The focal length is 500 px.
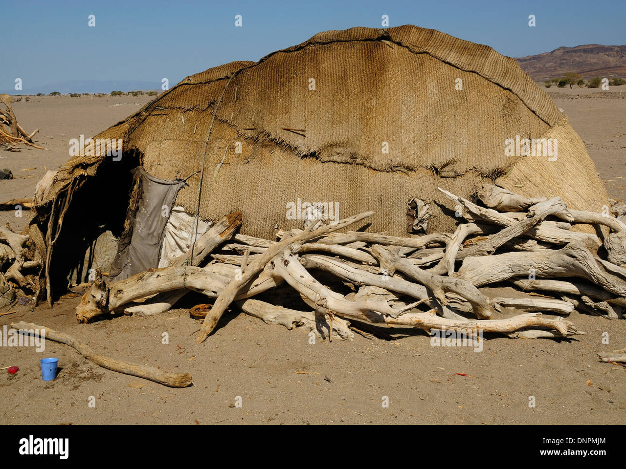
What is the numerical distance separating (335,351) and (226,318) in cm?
163

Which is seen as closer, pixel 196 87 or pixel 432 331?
pixel 432 331

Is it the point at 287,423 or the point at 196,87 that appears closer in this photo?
the point at 287,423

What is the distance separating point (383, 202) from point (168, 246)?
10.0 feet

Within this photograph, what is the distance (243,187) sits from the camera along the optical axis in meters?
6.90

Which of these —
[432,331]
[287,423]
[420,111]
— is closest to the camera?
[287,423]

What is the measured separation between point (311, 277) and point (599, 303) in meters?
3.54

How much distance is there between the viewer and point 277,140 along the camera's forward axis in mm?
6921

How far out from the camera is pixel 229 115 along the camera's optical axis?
7.19m

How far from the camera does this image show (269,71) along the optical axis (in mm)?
7285

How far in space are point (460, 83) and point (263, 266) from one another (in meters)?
3.74

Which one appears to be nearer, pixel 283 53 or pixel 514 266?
pixel 514 266

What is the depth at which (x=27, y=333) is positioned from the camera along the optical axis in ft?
19.8

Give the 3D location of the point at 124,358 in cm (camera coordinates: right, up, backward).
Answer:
(-211, -139, -559)

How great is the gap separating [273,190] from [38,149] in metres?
15.3

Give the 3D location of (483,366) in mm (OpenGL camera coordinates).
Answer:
(1771, -1369, -5185)

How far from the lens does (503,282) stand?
6710 millimetres

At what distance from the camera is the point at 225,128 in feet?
23.5

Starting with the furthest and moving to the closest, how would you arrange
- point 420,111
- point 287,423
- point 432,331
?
point 420,111 → point 432,331 → point 287,423

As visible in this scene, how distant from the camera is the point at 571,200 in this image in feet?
22.6

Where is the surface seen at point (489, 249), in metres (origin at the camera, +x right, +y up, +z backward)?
(2.24, -0.20, -6.35)

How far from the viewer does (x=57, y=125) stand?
25456 millimetres

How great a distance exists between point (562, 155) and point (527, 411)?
13.6ft
